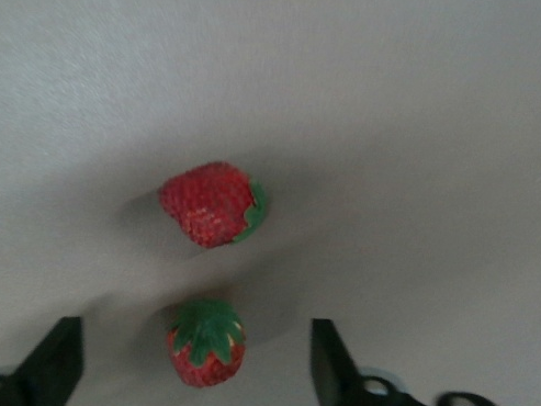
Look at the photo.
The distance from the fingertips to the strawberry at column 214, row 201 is 2.1 inches.
